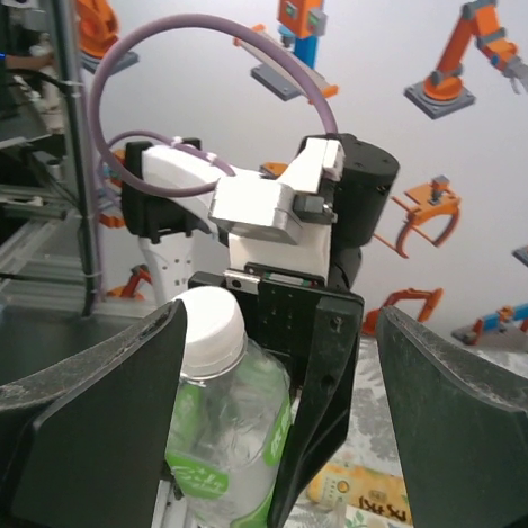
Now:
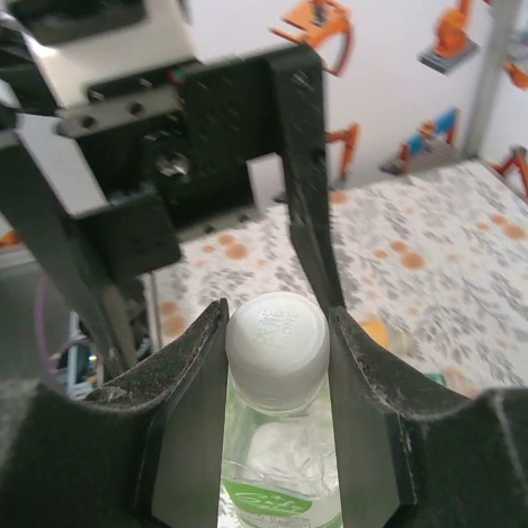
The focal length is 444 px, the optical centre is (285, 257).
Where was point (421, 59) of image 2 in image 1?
[514, 253]
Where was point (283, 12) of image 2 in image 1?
[408, 188]
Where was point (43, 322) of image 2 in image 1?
hidden
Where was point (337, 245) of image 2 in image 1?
hidden
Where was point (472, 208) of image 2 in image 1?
out of view
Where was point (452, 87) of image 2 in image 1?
out of view
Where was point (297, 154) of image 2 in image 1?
moved
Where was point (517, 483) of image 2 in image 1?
on the gripper
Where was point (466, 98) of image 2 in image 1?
out of view
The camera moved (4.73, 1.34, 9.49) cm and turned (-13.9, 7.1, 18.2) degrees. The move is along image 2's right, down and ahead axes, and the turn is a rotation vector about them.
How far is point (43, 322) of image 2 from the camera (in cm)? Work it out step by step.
Same point in image 1: hidden, so can't triangulate
Depth ≈ 70.4 cm
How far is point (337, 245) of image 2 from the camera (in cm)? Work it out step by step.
Same point in image 1: hidden, so can't triangulate
Depth ≈ 79.1 cm
